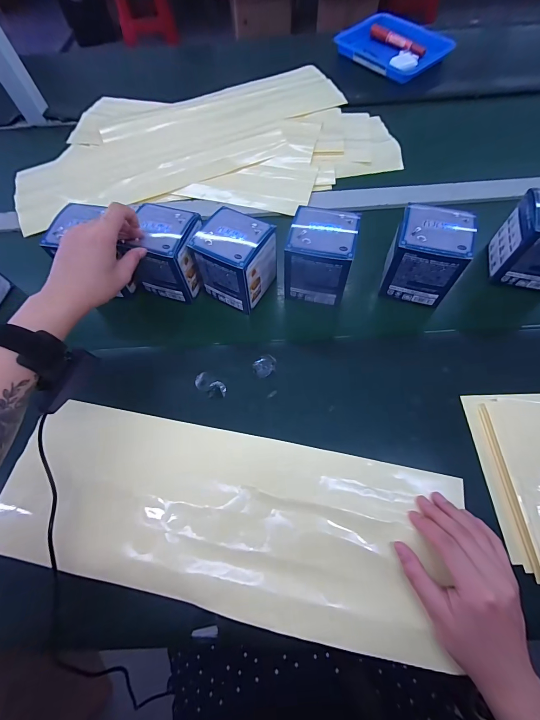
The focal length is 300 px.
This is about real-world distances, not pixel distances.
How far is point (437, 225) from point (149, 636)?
63.1cm

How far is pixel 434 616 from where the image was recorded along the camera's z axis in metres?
0.25

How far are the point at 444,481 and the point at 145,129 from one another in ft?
2.41

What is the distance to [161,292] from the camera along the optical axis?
42.9 cm

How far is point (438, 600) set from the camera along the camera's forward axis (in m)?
0.25

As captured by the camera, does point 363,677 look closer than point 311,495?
No

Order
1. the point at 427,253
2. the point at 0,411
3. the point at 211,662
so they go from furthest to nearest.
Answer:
1. the point at 211,662
2. the point at 427,253
3. the point at 0,411

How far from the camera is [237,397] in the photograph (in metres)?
0.37

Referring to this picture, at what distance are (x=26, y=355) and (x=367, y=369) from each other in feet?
1.19

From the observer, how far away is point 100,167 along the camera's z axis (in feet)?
1.78

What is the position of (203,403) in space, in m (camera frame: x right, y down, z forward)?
(-0.081, 0.054, 0.368)

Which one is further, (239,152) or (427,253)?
(239,152)

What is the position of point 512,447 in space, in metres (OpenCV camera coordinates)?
(0.258, 0.093, 0.319)

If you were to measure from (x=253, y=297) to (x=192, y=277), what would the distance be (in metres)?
0.09

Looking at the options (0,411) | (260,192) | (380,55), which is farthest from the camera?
(380,55)

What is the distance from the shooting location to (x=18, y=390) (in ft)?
0.81

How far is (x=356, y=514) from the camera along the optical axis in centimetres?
30.1

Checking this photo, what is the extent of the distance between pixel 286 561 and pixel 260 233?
356 millimetres

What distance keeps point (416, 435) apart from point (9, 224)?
758 mm

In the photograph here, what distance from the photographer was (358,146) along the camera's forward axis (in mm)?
546

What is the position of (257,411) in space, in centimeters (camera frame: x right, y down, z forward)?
(-1.5, 6.2, 36.1)

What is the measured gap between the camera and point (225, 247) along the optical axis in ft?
1.16

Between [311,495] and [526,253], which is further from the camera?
[526,253]
